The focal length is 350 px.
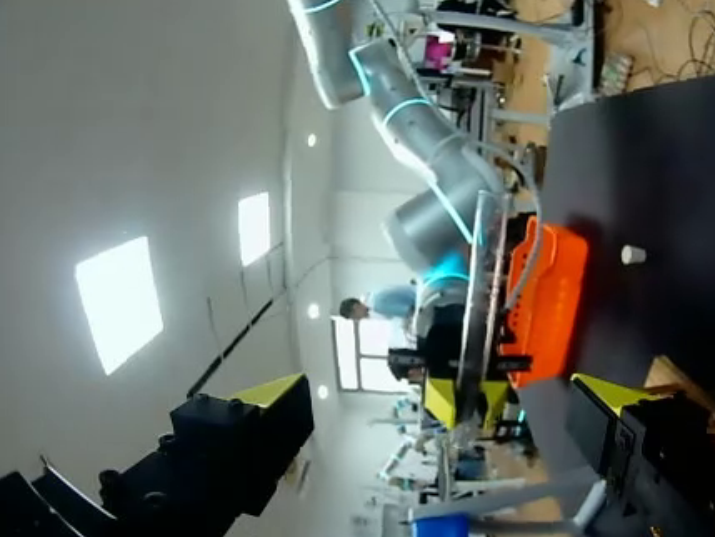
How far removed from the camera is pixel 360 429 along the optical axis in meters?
5.833

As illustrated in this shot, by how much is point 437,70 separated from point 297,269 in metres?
3.361

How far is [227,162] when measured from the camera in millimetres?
2787

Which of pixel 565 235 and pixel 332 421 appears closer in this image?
pixel 565 235

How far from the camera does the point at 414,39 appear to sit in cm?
202.7

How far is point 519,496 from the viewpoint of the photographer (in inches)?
13.51

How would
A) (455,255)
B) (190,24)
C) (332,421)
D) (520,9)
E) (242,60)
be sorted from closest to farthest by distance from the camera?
(455,255) → (190,24) → (242,60) → (520,9) → (332,421)

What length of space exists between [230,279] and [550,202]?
2.833 meters

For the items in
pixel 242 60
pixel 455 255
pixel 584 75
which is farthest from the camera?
pixel 242 60

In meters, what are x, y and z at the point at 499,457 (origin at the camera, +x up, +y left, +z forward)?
(-2.235, -1.513, 3.449)

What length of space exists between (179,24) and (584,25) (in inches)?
102.92

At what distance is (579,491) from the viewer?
0.402m

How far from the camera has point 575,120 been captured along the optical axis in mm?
516

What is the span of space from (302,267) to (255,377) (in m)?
1.669

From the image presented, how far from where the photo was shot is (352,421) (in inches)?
238.48

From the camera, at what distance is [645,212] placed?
315mm

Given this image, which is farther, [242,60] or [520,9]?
[520,9]

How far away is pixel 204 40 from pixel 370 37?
1.250m

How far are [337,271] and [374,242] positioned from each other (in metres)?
0.794

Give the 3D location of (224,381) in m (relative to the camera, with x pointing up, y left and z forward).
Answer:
(-0.964, 1.197, 2.836)

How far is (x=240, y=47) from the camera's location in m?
2.538

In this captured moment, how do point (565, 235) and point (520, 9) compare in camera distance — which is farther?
point (520, 9)

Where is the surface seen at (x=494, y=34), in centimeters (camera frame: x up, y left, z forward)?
(299.3, -157.7, 352.9)
